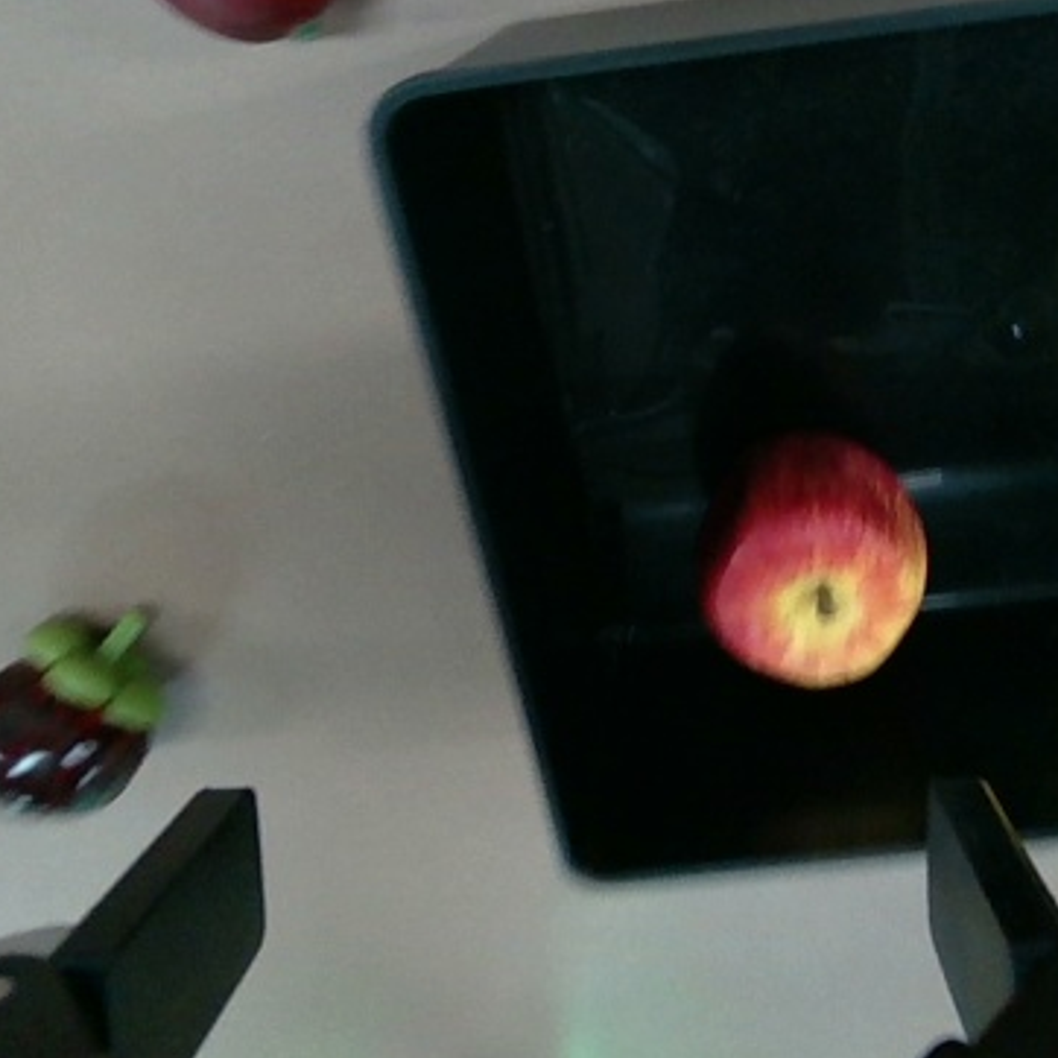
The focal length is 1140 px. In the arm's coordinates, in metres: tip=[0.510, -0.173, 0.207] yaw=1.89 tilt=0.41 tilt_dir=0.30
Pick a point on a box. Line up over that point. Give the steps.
Box: at (711, 223)
Where the gripper would land: (638, 260)
Gap right in the picture ≈ 0.022 m
Gap up in the picture ≈ 0.012 m
Picture right, in the arm's axes = (cos(yaw), sin(yaw)) = (cos(1.89), sin(1.89)) = (-0.314, 0.949)
Picture up, in the arm's axes = (-sin(yaw), cos(yaw)) = (-0.949, -0.314)
Move = gap right × picture right + gap up × picture up = 0.022 × (-0.314, 0.949) + 0.012 × (-0.949, -0.314) = (-0.018, 0.017) m
Goal = tip + move = (0.510, -0.173) + (-0.018, 0.017) = (0.492, -0.156) m
Distance to move = √((-0.018)² + 0.017²) = 0.025 m
Lined up to begin with (within 0.02 m)? 0.025 ≥ 0.02, so no
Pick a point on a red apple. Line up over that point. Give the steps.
Red apple: at (816, 556)
Where the gripper would land: (638, 260)
Gap right in the picture ≈ 0.050 m
Gap up in the picture ≈ -0.066 m
Picture right, in the arm's axes = (cos(yaw), sin(yaw)) = (cos(1.89), sin(1.89)) = (-0.314, 0.949)
Picture up, in the arm's axes = (-sin(yaw), cos(yaw)) = (-0.949, -0.314)
Move = gap right × picture right + gap up × picture up = 0.050 × (-0.314, 0.949) + (-0.066) × (-0.949, -0.314) = (0.047, 0.068) m
Goal = tip + move = (0.510, -0.173) + (0.047, 0.068) = (0.557, -0.105) m
Distance to move = √(0.047² + 0.068²) = 0.083 m
Lined up to begin with (within 0.02 m)? 0.083 ≥ 0.02, so no
